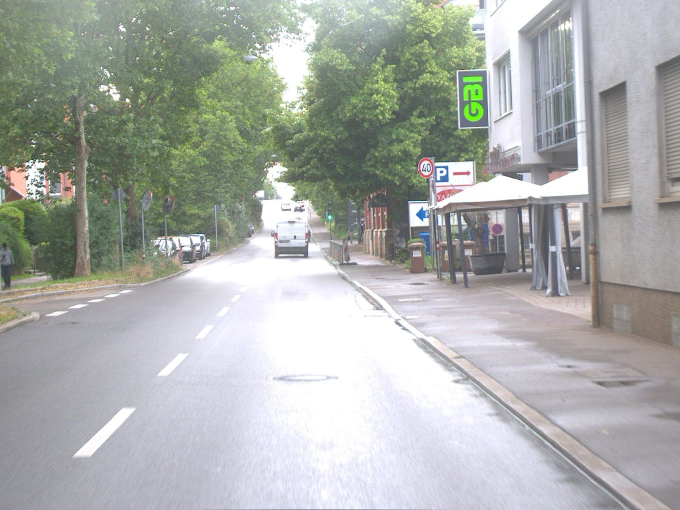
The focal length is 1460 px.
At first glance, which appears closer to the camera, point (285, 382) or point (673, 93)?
point (285, 382)

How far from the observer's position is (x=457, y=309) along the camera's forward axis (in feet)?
89.8

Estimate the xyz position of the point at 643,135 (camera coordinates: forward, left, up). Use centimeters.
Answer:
(1856, -386, 151)

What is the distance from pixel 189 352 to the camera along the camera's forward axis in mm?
18509

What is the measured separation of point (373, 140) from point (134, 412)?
166 feet

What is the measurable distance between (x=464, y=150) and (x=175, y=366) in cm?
4565

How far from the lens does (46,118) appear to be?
1756 inches

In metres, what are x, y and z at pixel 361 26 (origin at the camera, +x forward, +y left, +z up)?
(61.88, -0.94, 9.65)

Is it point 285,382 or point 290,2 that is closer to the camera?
point 285,382

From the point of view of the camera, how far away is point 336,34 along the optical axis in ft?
206

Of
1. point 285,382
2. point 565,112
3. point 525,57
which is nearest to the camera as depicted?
point 285,382

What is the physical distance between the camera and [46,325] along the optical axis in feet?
80.0

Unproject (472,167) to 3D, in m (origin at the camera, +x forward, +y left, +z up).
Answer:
(52.11, -4.74, 3.12)

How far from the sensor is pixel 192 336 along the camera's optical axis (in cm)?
2126

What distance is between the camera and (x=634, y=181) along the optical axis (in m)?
19.6

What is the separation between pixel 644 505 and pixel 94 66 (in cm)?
3534

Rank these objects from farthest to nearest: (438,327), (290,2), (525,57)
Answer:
1. (290,2)
2. (525,57)
3. (438,327)

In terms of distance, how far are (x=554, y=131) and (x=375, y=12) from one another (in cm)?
2536

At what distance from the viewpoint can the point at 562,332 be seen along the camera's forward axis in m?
19.9

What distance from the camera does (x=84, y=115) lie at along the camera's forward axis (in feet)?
153

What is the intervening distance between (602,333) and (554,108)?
62.0 feet

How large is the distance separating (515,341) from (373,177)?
4376cm

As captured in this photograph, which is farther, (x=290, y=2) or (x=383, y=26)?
(x=383, y=26)
